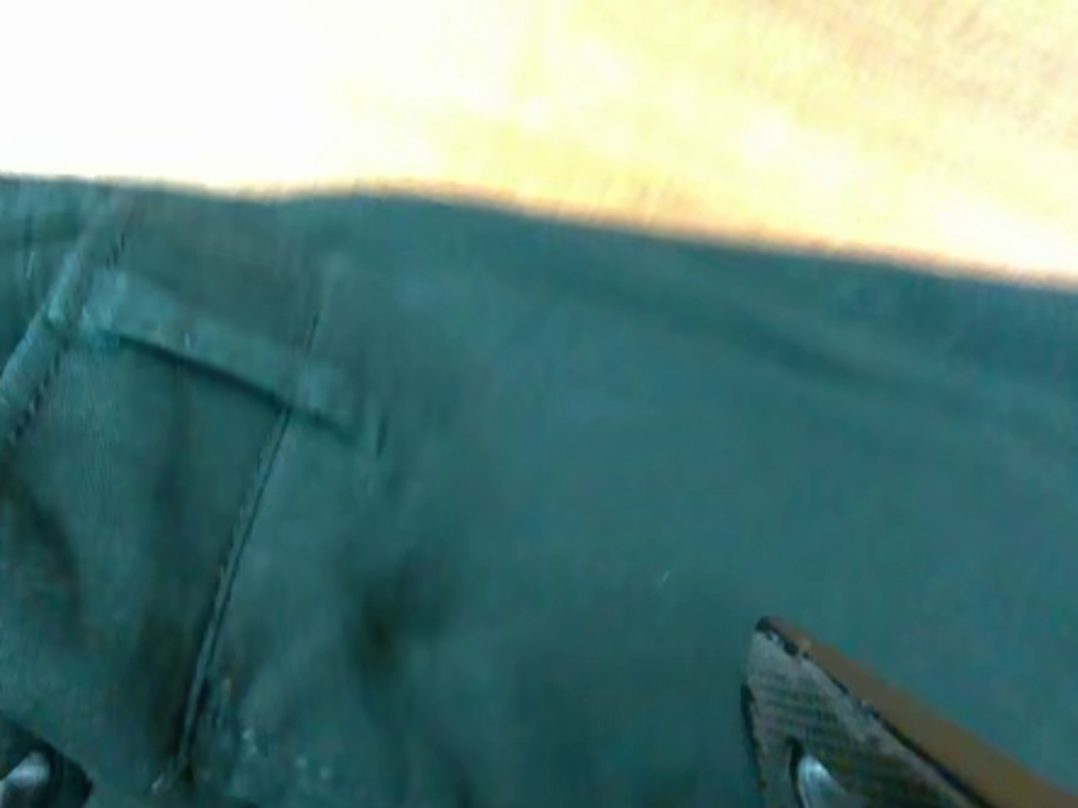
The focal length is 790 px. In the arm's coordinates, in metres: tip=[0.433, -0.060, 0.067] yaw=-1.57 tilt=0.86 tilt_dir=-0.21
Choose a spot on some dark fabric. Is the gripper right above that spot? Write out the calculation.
Dark fabric: pixel (416, 464)
Spot straight below the gripper: (339, 670)
Error right in the picture: about 0.016 m
Error up in the picture: about 0.046 m
Picture right, in the arm's axes = (cos(yaw), sin(yaw)) = (cos(-1.57), sin(-1.57)) = (0.001, -1.000)
Picture up, in the arm's axes = (-sin(yaw), cos(yaw)) = (1.000, 0.001)
Move = error right * picture right + error up * picture up = 0.016 * (0.001, -1.000) + 0.046 * (1.000, 0.001) = (0.046, -0.016) m
Goal = tip + move = (0.433, -0.060) + (0.046, -0.016) = (0.479, -0.076) m
Distance to move = sqrt(0.046^2 + (-0.016)^2) = 0.049 m
Lined up (within 0.02 m)? 0.049 >= 0.02, so no
